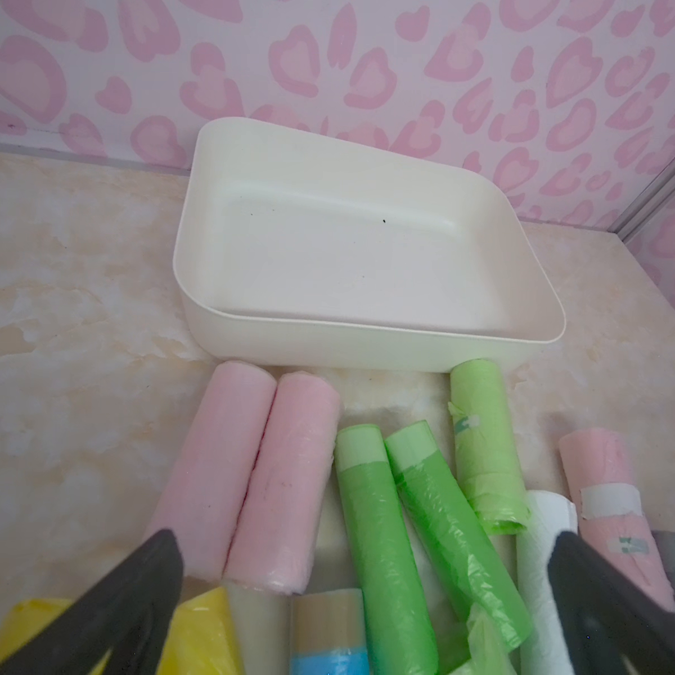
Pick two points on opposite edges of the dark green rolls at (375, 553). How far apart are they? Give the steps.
Actual size ≈ 3.8 cm
Edge pixels: (353, 558), (411, 547)
Apparent size = √((411 - 353)² + (558 - 547)²) = 59 px
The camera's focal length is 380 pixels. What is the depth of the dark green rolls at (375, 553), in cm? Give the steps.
Distance from the camera = focal length × actual size / apparent size = 380 × 3.8 / 59 = 24.5 cm
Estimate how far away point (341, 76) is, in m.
0.43
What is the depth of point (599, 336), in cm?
50.4
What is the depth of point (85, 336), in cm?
30.3
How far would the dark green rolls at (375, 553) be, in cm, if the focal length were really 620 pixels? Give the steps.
Distance from the camera = focal length × actual size / apparent size = 620 × 3.8 / 59 = 39.9 cm
